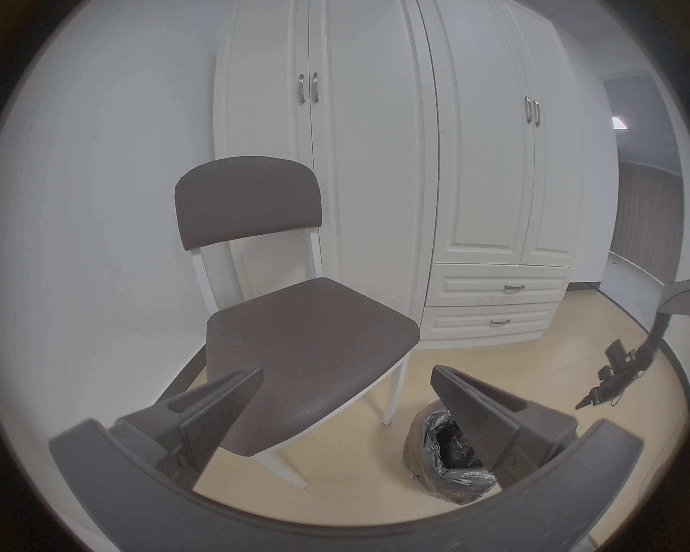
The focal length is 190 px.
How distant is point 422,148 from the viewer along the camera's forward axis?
481 millimetres

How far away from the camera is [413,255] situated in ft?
2.07

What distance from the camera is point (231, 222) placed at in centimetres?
39.7

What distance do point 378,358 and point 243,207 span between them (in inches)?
17.42

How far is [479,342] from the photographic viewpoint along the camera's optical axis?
766mm

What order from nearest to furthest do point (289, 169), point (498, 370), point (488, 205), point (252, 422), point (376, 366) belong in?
point (252, 422), point (376, 366), point (289, 169), point (488, 205), point (498, 370)

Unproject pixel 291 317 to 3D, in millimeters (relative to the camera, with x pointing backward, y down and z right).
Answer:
(-388, 88, -114)

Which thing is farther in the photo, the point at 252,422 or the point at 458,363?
the point at 458,363

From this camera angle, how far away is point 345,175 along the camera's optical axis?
547mm

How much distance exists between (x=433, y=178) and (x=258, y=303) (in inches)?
24.90

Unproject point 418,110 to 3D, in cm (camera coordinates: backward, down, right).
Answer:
(-43.0, -50.9, 22.5)

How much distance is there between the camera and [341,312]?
0.40 meters

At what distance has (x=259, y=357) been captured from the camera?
0.28 m

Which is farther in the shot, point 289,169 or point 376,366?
point 289,169

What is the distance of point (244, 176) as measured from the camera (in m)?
0.39

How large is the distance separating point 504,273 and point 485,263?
10.7 centimetres

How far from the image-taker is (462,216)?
549 millimetres

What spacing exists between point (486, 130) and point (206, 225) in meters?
0.86

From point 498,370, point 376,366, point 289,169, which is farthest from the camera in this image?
point 498,370

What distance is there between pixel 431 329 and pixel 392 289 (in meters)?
0.28

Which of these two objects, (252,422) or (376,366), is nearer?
(252,422)

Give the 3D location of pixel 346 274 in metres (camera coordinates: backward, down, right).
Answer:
(-0.694, -0.007, 0.006)

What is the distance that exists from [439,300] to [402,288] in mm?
164
